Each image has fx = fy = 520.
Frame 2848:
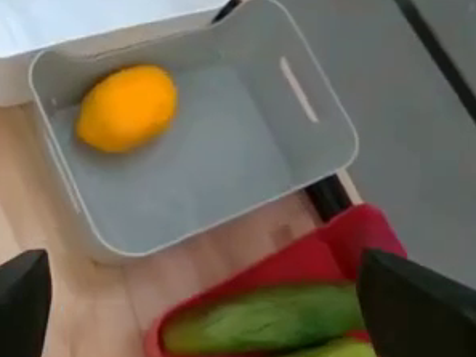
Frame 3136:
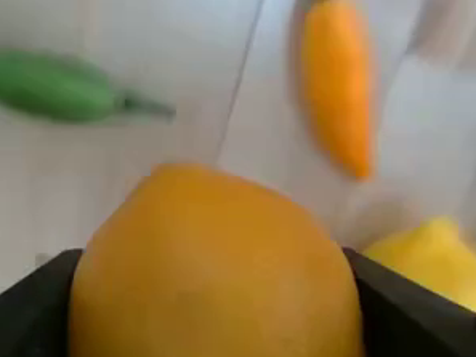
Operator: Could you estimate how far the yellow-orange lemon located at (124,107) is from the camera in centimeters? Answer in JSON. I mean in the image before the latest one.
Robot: {"answer_cm": 34.4}
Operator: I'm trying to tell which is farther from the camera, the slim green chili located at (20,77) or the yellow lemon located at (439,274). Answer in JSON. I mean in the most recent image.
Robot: {"answer": "yellow lemon"}
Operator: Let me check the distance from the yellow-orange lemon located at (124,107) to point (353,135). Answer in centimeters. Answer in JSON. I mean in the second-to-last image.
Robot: {"answer_cm": 15.6}
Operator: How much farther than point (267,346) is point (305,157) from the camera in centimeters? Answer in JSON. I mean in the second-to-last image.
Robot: {"answer_cm": 6.6}
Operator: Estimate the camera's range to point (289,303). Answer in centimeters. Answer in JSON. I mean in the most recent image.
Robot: {"answer_cm": 7.6}
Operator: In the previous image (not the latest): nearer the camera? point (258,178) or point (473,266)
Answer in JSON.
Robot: {"answer": "point (258,178)"}
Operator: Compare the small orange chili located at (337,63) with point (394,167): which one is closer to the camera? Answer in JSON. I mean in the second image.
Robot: {"answer": "small orange chili located at (337,63)"}
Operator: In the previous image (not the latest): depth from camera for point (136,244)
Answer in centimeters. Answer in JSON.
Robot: {"answer_cm": 36.4}
